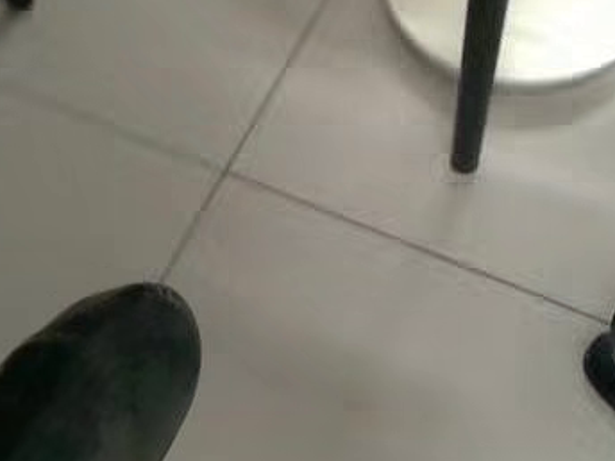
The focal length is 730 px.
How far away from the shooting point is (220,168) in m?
0.786

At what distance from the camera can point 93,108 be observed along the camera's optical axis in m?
0.841

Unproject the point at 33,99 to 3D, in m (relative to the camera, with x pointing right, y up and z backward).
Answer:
(-0.313, 0.150, -0.856)

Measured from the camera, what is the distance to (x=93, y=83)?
0.855 meters

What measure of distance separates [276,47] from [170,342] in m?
0.787

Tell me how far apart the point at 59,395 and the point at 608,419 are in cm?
63.9

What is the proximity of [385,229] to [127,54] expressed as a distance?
0.376 m

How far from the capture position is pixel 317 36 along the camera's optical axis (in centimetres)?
84.2

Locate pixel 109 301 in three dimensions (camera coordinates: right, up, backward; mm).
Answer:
(-24, -9, -89)

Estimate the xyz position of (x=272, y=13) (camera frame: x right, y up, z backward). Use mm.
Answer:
(-39, 253, -861)

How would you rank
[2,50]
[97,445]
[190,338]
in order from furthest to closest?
[2,50]
[190,338]
[97,445]

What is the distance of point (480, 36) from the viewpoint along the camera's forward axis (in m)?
0.552

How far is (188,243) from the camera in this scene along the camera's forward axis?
29.88 inches

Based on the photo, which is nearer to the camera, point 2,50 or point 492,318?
point 492,318

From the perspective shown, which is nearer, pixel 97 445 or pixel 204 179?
pixel 97 445

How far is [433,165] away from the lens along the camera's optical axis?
756 mm

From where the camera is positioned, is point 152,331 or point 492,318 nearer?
point 152,331

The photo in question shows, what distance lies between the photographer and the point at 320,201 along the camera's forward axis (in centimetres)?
75.3

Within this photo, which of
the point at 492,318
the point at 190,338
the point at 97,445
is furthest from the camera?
the point at 492,318

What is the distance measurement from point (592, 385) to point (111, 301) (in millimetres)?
626

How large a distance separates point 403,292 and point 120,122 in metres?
0.374

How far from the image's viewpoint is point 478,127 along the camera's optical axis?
670 mm
